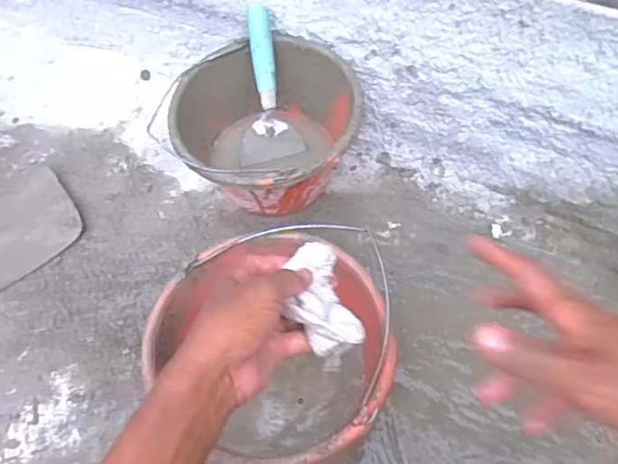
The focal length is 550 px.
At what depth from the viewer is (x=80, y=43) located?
1.02m

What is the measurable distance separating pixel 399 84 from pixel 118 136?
483mm

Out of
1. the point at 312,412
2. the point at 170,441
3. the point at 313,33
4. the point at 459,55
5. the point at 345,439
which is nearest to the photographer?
the point at 170,441

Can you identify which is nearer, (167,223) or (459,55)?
(459,55)

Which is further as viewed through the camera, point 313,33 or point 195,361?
point 313,33

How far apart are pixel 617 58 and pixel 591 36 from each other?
1.52 inches

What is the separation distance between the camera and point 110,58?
1.01 m

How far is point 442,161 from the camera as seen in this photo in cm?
82.6

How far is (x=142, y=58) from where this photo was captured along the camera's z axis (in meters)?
0.99

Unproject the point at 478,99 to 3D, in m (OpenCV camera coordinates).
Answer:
(0.221, -0.173, 0.722)

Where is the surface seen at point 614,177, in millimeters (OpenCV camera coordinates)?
(395, -70, 716)

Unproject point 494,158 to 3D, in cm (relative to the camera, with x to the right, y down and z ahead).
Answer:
(26.3, -10.4, 78.3)

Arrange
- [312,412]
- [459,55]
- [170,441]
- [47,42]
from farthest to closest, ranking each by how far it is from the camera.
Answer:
1. [47,42]
2. [459,55]
3. [312,412]
4. [170,441]

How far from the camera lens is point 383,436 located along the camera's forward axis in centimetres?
63.3

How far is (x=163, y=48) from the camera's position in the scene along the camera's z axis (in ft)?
3.09

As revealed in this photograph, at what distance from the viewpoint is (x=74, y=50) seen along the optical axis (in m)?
1.02

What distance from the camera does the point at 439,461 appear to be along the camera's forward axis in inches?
24.26

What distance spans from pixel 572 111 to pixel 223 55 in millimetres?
457

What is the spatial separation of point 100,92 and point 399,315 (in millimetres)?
668

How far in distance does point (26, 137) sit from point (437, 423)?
804mm

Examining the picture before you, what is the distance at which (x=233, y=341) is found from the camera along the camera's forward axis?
0.36 meters

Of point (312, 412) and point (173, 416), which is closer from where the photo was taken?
point (173, 416)

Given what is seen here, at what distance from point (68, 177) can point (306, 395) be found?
0.56 meters
